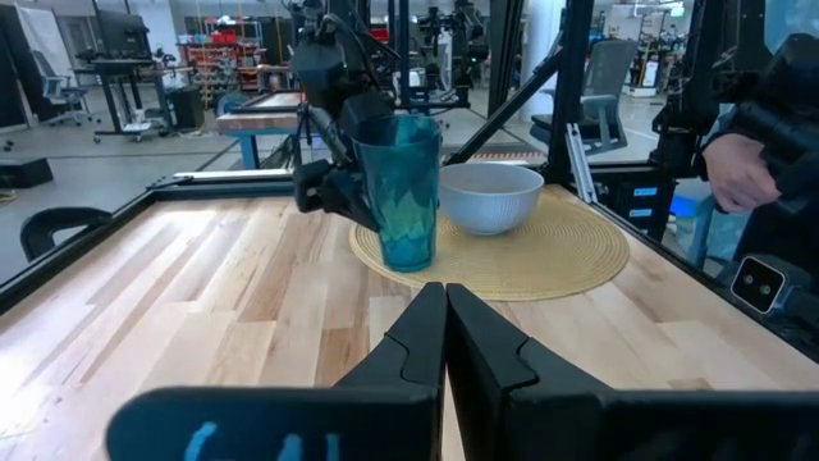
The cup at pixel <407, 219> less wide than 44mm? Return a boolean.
False
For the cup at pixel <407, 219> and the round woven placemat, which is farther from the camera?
The round woven placemat
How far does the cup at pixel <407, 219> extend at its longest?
173mm
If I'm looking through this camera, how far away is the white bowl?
529mm
